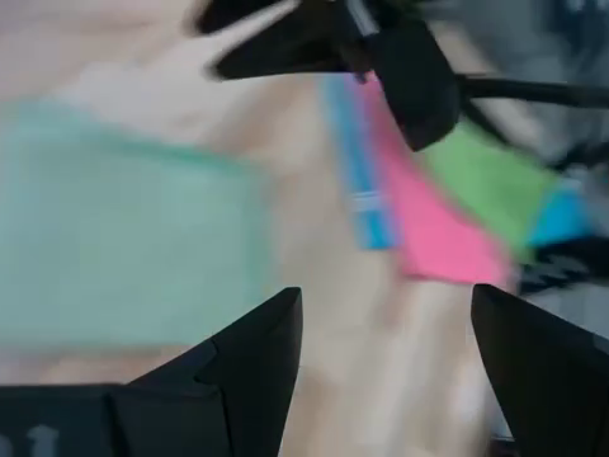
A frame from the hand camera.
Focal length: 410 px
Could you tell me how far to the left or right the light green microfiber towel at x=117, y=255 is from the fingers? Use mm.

left by 171 mm

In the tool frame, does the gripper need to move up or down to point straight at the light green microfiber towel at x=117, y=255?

down

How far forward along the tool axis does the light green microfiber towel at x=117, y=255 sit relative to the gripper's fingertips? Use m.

approx. 0.165 m

